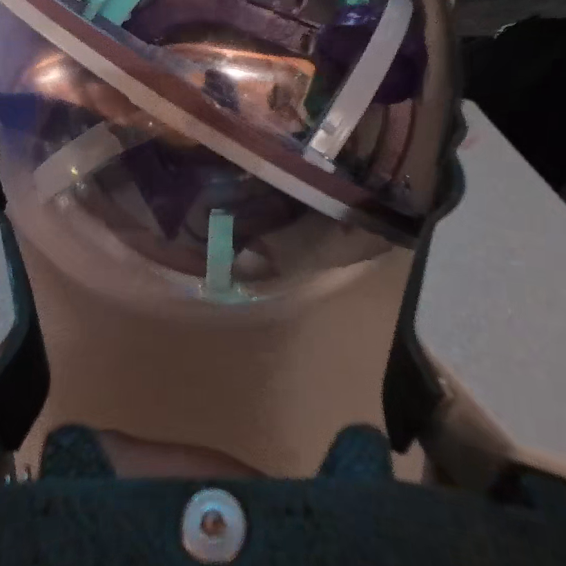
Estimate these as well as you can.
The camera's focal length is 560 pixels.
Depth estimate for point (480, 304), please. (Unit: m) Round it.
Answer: about 0.08 m
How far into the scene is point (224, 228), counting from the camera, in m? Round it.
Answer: about 0.13 m
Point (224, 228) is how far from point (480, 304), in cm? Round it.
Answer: about 6 cm
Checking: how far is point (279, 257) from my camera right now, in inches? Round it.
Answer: about 5 in
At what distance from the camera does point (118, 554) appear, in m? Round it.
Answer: about 0.05 m
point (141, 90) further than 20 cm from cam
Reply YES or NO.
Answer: NO
